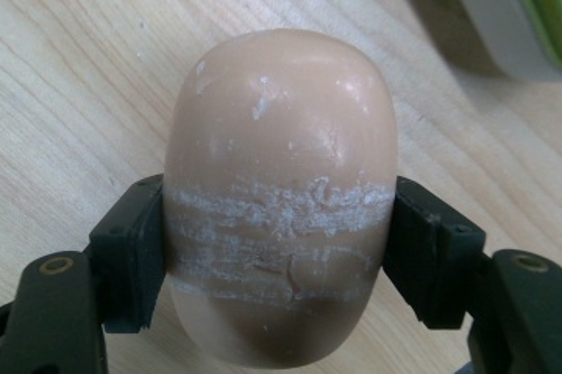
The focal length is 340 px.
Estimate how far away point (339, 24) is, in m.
0.113
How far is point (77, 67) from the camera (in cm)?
11.1
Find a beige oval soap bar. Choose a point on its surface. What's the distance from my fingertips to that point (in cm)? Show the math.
Where the fingertips would meet: pixel (278, 212), depth ≈ 11.2 cm
Beige oval soap bar: pixel (278, 181), depth ≈ 7.0 cm
Ahead = object depth - fingertip depth = 7.0 - 11.2 = -4.2 cm
Right of the fingertips ≈ -0.3 cm
Down from the fingertips ≈ -1.0 cm
Straight-line distance = √(ahead² + right² + down²) = √((-4.2)² + (-0.3)² + (-1.0)²) = 4.3 cm
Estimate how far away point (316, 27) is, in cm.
11.3
